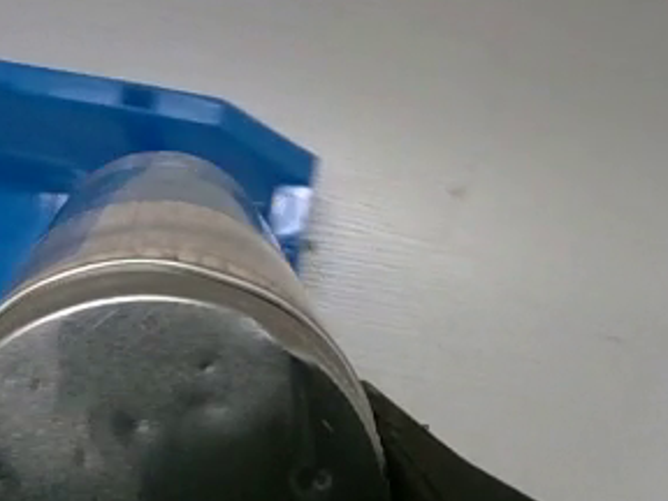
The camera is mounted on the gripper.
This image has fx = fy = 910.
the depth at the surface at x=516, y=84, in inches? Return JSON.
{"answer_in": 17.7}
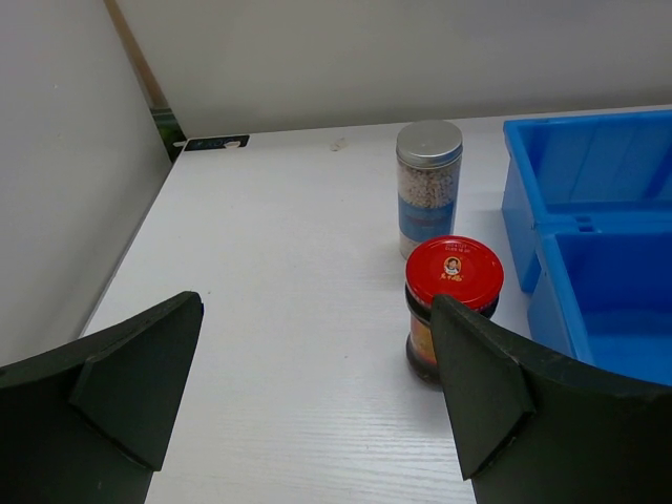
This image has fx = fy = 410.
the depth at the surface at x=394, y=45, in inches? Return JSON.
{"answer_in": 22.8}
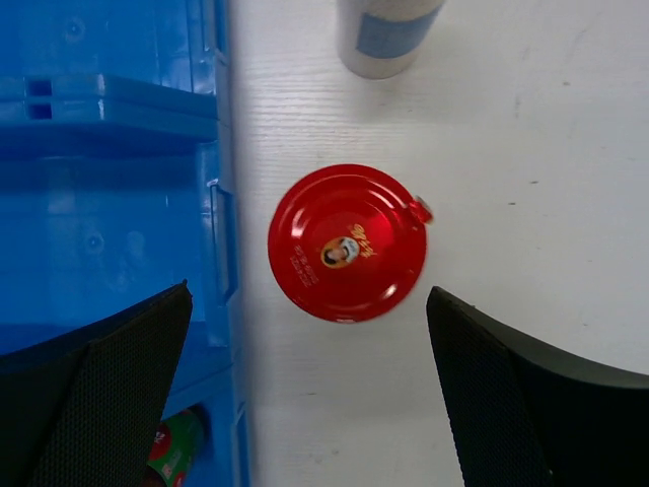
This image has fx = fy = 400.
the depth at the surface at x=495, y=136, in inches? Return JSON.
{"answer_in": 11.3}
